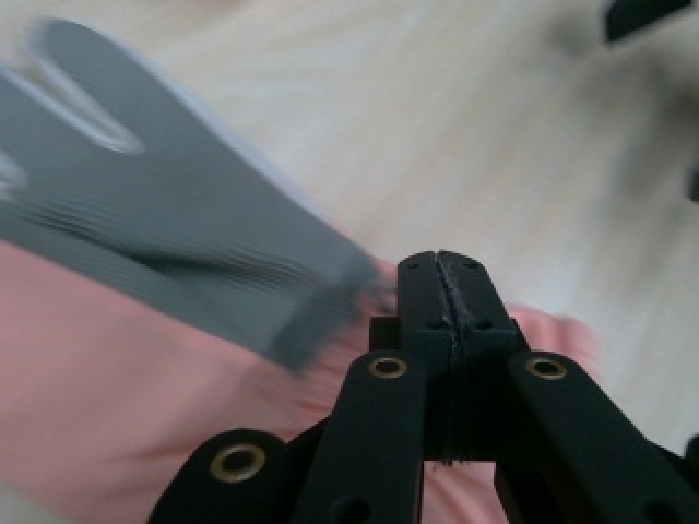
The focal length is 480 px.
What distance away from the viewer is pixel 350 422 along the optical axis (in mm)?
61

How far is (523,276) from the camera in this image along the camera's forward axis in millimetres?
176

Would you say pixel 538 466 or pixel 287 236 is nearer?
pixel 538 466

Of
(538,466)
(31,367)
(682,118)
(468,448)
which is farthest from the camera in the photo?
(682,118)

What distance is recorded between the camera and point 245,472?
5.6 centimetres

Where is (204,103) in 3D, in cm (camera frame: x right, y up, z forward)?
(-5.1, 5.6, 17.3)

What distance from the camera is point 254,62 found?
7.28 inches

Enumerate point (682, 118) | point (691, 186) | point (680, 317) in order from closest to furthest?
point (691, 186) → point (680, 317) → point (682, 118)

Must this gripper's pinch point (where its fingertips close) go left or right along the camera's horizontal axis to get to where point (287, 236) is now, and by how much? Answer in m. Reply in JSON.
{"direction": "left", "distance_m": 0.040}

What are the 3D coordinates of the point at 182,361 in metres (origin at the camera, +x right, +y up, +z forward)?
(-0.047, -0.028, 0.140)

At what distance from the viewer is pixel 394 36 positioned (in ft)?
0.682

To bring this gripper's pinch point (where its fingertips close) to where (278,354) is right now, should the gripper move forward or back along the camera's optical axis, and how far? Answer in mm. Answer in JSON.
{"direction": "forward", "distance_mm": 23}

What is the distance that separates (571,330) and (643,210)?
8.0 centimetres

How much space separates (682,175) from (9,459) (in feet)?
0.920

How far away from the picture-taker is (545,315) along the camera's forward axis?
0.171 meters

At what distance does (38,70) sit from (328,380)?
134 millimetres

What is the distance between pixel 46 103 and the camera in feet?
0.494

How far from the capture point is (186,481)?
0.182ft

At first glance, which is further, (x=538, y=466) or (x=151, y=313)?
(x=151, y=313)

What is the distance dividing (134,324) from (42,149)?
0.181 feet

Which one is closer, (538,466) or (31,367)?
(538,466)

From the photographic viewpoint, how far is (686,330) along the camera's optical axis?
18.5cm

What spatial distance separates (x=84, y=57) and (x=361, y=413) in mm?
163

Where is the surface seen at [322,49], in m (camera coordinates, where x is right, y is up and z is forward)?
(-0.011, 0.087, 0.195)

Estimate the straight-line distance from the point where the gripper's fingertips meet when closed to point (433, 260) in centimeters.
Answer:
0.9

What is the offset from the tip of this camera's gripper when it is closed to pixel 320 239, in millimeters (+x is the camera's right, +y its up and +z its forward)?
(-30, 15, 49)

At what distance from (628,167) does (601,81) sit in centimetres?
5.1
